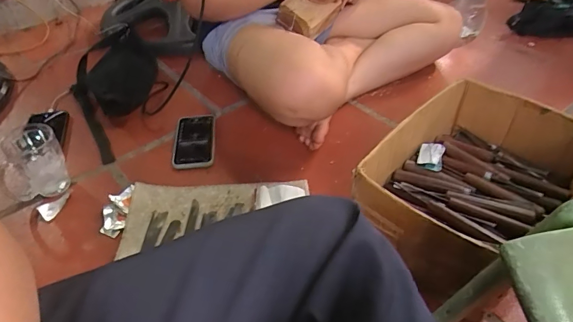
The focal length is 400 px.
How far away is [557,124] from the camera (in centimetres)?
60.8

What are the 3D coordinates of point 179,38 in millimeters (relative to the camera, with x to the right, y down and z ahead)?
(-287, -329, 1074)

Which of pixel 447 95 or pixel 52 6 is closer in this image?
pixel 447 95

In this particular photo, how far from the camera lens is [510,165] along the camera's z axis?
2.147 feet

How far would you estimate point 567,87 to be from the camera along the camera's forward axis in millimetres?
936

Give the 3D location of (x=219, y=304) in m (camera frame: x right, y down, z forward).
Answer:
(-0.052, 0.112, 0.313)

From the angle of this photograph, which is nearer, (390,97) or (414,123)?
(414,123)

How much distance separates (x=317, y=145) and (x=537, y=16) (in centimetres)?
76.8

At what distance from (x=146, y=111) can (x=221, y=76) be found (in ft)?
0.691

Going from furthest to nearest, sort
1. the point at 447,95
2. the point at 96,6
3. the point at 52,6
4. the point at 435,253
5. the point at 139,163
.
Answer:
the point at 96,6
the point at 52,6
the point at 139,163
the point at 447,95
the point at 435,253

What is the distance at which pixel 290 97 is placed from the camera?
64.3cm

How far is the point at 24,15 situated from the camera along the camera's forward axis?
3.752 ft

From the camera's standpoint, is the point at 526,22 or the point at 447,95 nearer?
the point at 447,95

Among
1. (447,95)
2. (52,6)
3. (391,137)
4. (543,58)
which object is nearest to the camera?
(391,137)

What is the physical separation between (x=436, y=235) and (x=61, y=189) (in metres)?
0.643

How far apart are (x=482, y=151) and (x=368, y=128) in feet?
0.732

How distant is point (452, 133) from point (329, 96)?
0.267m

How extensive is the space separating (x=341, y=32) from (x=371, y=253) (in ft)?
2.378

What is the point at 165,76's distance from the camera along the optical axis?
0.999 m

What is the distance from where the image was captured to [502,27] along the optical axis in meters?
1.084

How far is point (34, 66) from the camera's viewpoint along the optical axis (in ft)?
3.598

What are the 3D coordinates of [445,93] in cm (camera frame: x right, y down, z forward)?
(26.7, -11.3, 67.2)

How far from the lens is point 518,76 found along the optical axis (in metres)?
0.954
